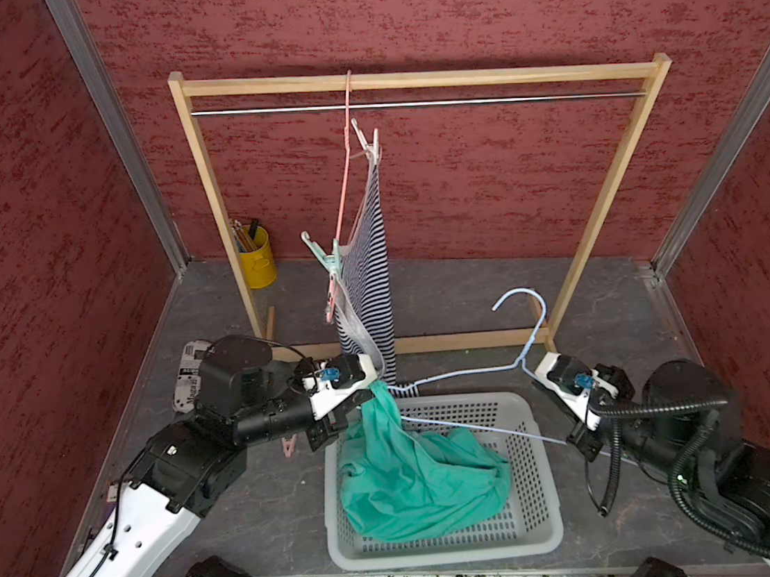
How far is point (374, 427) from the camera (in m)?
0.671
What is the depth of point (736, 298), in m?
1.004
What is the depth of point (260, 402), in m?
0.529
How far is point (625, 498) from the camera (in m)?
0.876
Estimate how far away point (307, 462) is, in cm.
91.6
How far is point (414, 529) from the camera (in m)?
0.812
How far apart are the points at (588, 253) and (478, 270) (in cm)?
38.7
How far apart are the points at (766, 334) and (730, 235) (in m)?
0.223
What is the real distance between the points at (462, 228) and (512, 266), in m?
0.160
